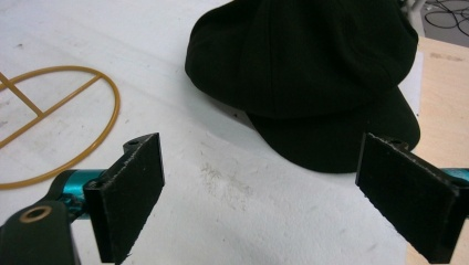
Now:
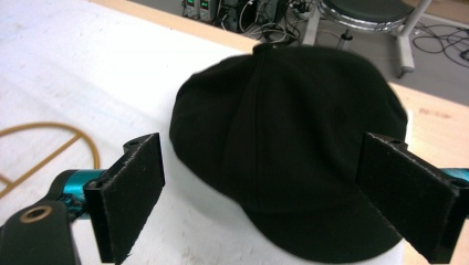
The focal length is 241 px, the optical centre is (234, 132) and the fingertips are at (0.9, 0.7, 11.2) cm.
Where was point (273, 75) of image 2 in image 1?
out of view
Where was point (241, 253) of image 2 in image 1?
[257, 168]
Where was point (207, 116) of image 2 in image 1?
[221, 40]
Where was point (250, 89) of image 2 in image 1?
[262, 7]
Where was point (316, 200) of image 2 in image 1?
[329, 102]
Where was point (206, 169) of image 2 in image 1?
[222, 86]
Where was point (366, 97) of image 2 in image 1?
[377, 10]
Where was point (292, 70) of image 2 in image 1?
out of view
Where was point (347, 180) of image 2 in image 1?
[360, 80]
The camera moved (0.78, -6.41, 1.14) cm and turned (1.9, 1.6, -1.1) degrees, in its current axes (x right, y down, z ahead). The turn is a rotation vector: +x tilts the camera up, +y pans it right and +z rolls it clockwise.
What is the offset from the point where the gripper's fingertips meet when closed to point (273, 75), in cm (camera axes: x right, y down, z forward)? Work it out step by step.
Same point in image 1: out of view, so can't triangulate
Depth ~ 19.1 cm
Right of the camera = (x - centre x) * depth / focal length = (273 - 234) * 19.1 / 241 = 3.1 cm
Down from the camera = (y - centre y) * depth / focal length = (75 - 132) * 19.1 / 241 = -4.5 cm
From the fingertips = (right, down, depth) - fingertips = (3.1, -4.5, 19.1) - (0.9, 0.7, 11.2) = (2.2, -5.2, 7.9) cm
Between the fingers? no
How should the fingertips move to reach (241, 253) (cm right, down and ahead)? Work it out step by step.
Same point in image 1: (257, 168)
Lens distortion: small
Without the rotation = (257, 168) rotated by (-1.9, -1.6, 1.1) degrees = (250, 176)
Parallax in y = 176 - 253 = -77 px
Pixels from centre = 176 - 132 = 44 px
Depth = (focal length * move down - pixels from centre * move ahead) / parallax = (241 * (-6.41) - 44 * 1.14) / (-77) = (-1544.81 - 50.16) / (-77) = -1594.97 / (-77) = 20.7 cm
Right of the camera ~ 0.6 cm
Down from the camera ~ 10.6 cm
From the fingertips = (right, down, depth) - fingertips = (0.6, 10.6, 20.7) - (0.9, 0.7, 11.2) = (-0.3, 9.9, 9.5) cm
Between the fingers? no
